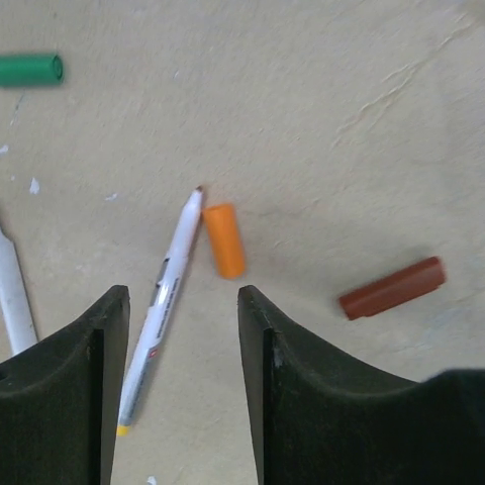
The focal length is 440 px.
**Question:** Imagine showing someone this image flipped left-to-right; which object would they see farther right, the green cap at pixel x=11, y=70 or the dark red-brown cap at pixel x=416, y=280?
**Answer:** the green cap

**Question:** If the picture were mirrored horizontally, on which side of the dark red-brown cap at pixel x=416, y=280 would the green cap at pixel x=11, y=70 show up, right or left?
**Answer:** right

